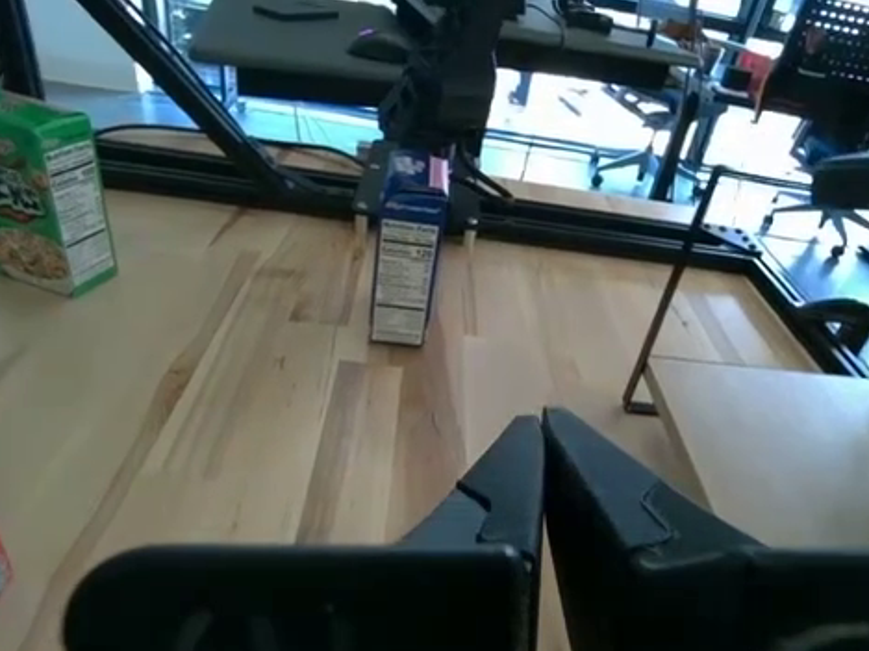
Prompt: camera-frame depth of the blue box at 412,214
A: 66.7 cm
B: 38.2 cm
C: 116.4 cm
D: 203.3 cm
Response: B

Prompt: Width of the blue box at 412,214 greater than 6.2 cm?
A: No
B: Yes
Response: A

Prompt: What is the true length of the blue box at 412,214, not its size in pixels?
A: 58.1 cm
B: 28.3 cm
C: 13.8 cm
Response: C

